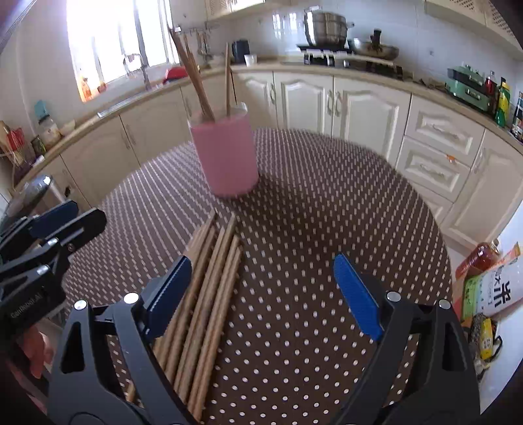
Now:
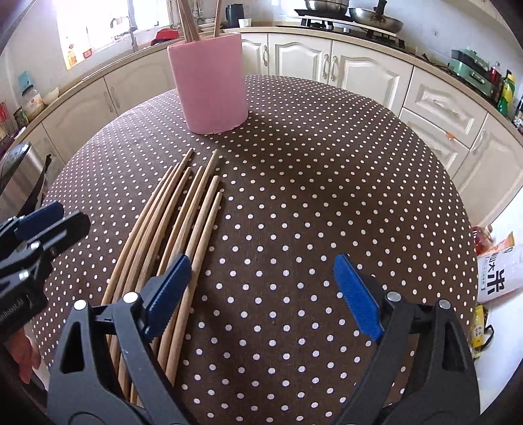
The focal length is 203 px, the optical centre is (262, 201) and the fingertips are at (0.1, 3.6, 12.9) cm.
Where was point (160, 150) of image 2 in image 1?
[186, 208]
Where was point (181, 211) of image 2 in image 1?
[210, 261]
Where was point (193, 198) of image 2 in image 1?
[219, 252]
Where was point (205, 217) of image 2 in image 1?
[229, 267]
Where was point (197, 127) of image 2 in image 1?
[217, 190]
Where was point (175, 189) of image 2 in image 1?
[204, 244]
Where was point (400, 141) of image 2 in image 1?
[394, 196]
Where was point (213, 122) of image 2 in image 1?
[230, 188]
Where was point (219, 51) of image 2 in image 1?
[230, 131]
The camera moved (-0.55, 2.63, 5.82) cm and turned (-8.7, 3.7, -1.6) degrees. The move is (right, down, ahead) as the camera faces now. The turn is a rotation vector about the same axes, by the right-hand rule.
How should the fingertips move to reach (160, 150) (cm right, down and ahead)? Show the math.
Match in image 1: (186, 208)
Lens distortion: too large to triangulate
Depth by eye ~ 20.8 cm
Right of the camera ~ -11.9 cm
Down from the camera ~ -6.0 cm
Offset = (right, down, depth) - fingertips = (-11.9, -6.0, 20.8) - (0.1, 3.6, 12.9) = (-12.0, -9.6, 7.9) cm
Between the fingers? no
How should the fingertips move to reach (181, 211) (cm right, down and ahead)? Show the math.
Match in image 1: (210, 261)
Lens distortion: too large to triangulate
Depth by eye ~ 14.8 cm
Right of the camera ~ -6.3 cm
Down from the camera ~ 0.7 cm
Offset = (right, down, depth) - fingertips = (-6.3, 0.7, 14.8) - (0.1, 3.6, 12.9) = (-6.4, -2.9, 1.9) cm
Between the fingers? no
